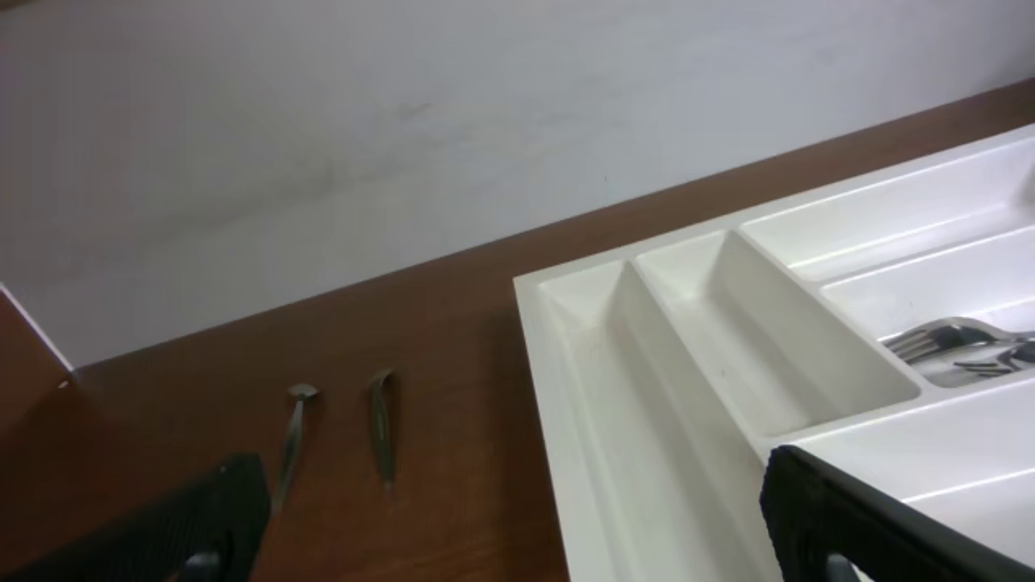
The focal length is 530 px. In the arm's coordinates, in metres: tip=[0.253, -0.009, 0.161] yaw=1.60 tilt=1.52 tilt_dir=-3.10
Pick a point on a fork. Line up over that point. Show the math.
Fork: at (946, 333)
Where the gripper would land: below the image
Offset right in the image ≈ 0.224 m
Offset up in the image ≈ 0.195 m
Image right, in the arm's axes = (cos(yaw), sin(yaw)) = (cos(1.60), sin(1.60)) = (-0.029, 1.000)
Image up, in the arm's axes = (-sin(yaw), cos(yaw)) = (-1.000, -0.029)
Move = offset right · image right + offset up · image up = 0.224 · (-0.029, 1.000) + 0.195 · (-1.000, -0.029) = (-0.201, 0.218) m
Target = tip + move = (0.253, -0.009) + (-0.201, 0.218) = (0.052, 0.209) m
Length of the move = √((-0.201)² + 0.218²) = 0.297 m
Already lined up (within 0.02 m)? 0.297 ≥ 0.02, so no
